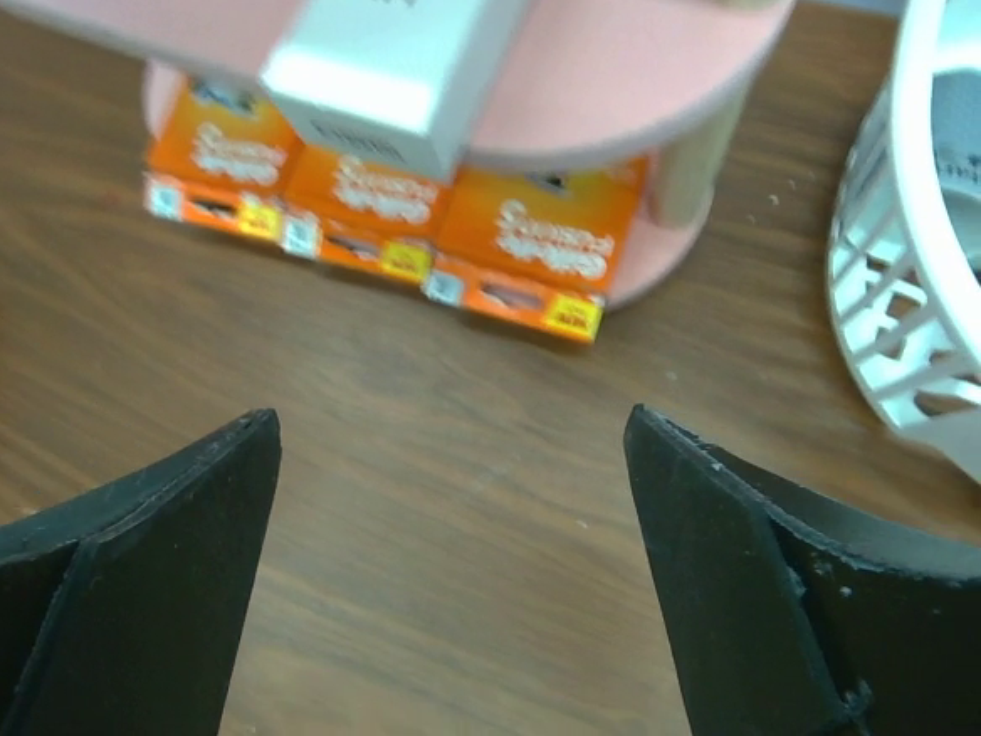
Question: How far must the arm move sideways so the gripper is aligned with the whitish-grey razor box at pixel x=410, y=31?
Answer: 0.012 meters left

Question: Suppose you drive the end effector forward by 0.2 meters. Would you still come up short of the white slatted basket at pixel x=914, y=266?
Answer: No

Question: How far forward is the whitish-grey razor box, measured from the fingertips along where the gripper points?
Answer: 0.112 meters

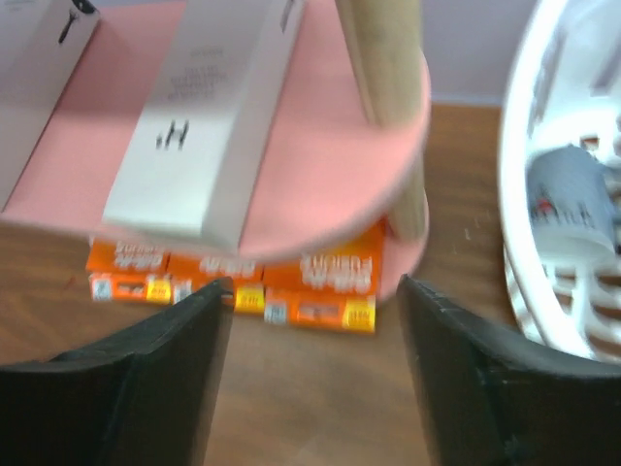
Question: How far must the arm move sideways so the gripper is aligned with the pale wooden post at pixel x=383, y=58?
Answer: 0.026 meters right

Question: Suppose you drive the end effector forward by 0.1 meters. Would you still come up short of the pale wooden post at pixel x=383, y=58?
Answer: No

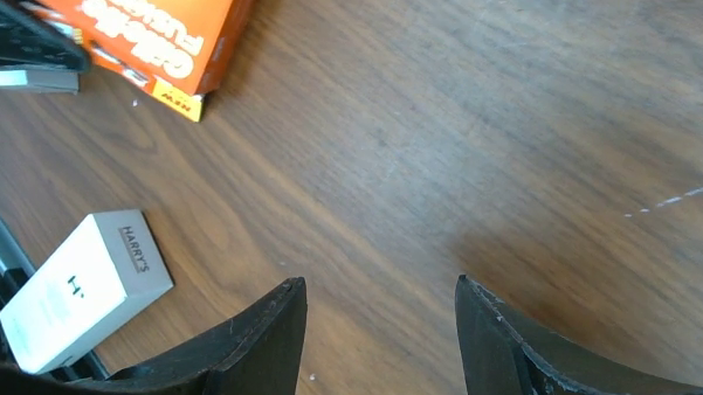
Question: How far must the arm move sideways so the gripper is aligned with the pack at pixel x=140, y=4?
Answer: 0.115 meters left

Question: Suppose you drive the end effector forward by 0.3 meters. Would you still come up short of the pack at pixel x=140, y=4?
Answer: No

